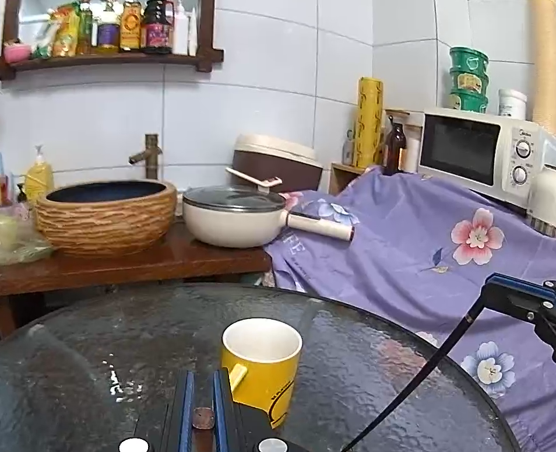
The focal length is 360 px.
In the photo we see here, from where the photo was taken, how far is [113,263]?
758 mm

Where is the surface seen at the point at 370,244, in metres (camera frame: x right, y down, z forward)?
(0.249, 0.042, 0.935)

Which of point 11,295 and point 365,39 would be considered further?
point 365,39

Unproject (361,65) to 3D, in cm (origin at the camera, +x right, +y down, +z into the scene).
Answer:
(39.0, -70.9, 143.9)

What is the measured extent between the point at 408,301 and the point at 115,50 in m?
1.085

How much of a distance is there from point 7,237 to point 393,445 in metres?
0.876

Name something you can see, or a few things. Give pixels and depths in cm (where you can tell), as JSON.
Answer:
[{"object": "thin dark-handled utensil", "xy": [409, 390]}, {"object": "brown chopstick", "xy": [202, 417]}, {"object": "glass counter", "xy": [19, 419]}, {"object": "yellow mug", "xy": [260, 367], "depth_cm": 32.0}]

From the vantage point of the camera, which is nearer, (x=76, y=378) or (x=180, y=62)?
(x=76, y=378)

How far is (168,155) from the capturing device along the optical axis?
1.177 m

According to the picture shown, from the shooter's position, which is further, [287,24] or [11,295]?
[287,24]

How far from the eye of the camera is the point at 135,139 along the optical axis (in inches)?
43.71

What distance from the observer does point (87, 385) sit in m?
0.372

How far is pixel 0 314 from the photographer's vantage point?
639 mm

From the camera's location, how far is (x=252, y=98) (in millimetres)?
1266

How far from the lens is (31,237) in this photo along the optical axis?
0.732 meters

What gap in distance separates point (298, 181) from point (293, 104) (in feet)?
1.248

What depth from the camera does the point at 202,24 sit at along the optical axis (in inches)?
42.58

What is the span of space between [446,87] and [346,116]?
45.9 cm
